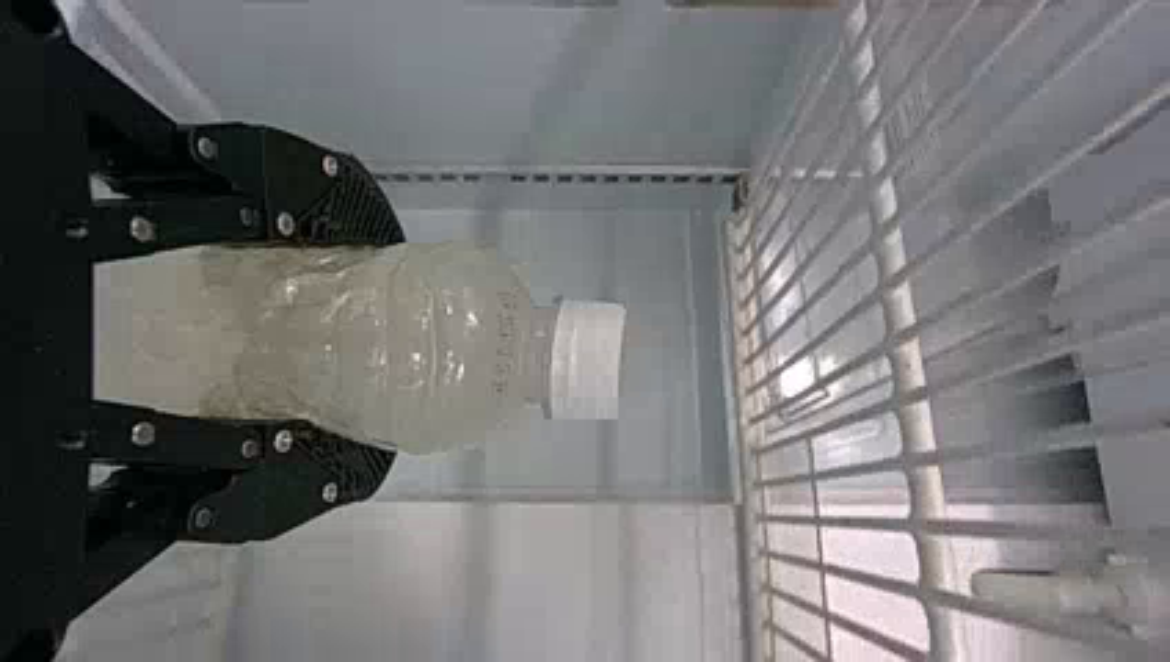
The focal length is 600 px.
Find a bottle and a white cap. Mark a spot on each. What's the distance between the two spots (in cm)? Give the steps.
Bottle: at (404, 348), depth ≈ 13.2 cm
White cap: at (578, 395), depth ≈ 14.6 cm
Difference across the image ≈ 4.0 cm
Depth difference = 14.6 - 13.2 = 1.4 cm
Total distance = sqrt(difference across the image^2 + depth difference^2) = sqrt(4.0^2 + 1.4^2) = 4.2 cm
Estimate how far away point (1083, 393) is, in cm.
34.9
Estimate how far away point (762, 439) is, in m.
0.305
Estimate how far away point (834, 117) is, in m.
0.229
